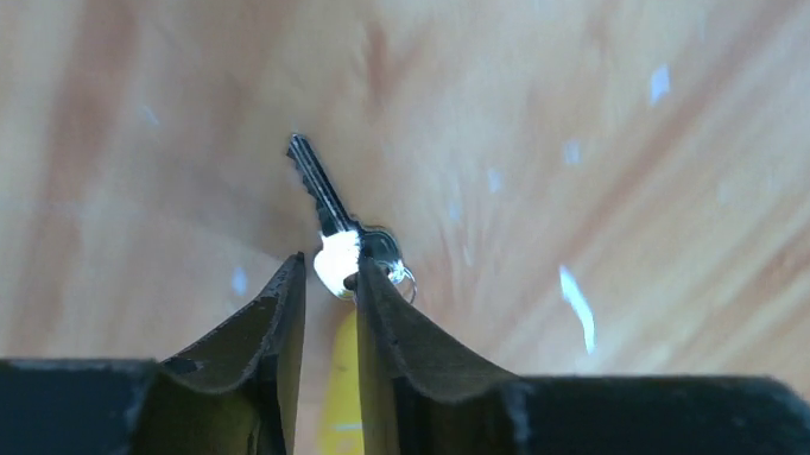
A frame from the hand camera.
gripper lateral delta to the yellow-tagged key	Right: 0.4 centimetres
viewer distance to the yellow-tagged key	18.9 centimetres
